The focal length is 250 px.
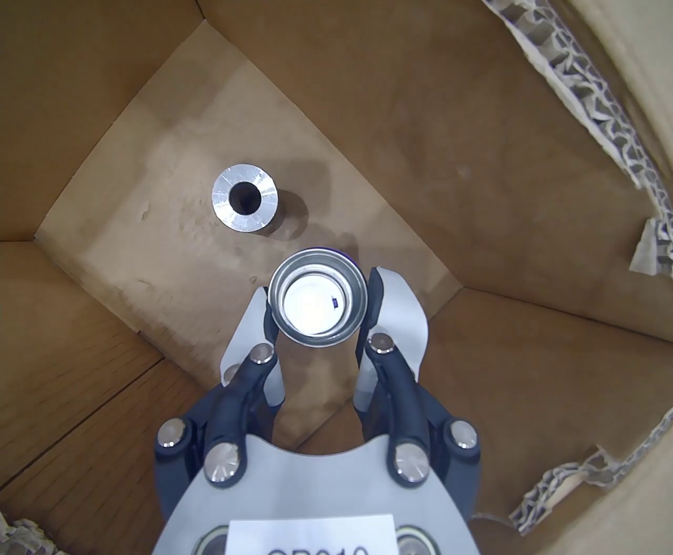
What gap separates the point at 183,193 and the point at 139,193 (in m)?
0.036

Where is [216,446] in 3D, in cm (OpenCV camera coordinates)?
(-3.1, 4.6, 6.7)

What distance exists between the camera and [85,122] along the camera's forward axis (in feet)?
0.526

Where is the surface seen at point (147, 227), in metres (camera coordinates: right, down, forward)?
(-0.153, -0.039, 0.202)

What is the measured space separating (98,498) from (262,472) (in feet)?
0.383

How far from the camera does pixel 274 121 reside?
0.641ft

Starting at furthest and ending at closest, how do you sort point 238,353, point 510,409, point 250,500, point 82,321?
point 82,321
point 510,409
point 238,353
point 250,500

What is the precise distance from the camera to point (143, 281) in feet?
0.680

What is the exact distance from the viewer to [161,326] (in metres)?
0.213

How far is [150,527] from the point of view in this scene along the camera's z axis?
0.117m

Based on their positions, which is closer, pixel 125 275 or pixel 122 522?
pixel 122 522

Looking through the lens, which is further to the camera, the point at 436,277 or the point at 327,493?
the point at 436,277

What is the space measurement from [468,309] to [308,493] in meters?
0.180

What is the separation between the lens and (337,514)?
62 mm

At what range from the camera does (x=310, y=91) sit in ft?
0.508

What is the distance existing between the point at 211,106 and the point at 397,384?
233 millimetres

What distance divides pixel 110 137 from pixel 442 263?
292 millimetres

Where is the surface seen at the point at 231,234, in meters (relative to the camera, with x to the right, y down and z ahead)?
(-0.085, -0.034, 0.208)

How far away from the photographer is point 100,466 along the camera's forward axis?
0.121 metres

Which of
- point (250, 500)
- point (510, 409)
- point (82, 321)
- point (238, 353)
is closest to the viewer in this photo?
point (250, 500)

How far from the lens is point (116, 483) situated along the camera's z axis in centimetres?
12.1

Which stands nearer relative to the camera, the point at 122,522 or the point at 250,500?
the point at 250,500

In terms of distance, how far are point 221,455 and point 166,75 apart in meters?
0.253
